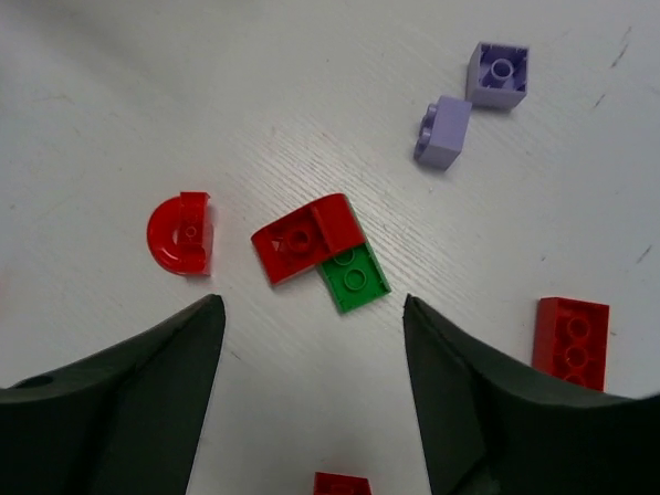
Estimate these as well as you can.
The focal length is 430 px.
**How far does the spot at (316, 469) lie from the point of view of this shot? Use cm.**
About 25.1 centimetres.

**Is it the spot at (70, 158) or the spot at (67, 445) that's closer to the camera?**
The spot at (67, 445).

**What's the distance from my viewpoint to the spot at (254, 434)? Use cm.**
About 25.4 centimetres.

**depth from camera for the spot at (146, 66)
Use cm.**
About 28.9 centimetres.

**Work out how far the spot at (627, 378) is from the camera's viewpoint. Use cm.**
About 26.0 centimetres.

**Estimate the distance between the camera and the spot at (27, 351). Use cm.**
About 26.1 centimetres.

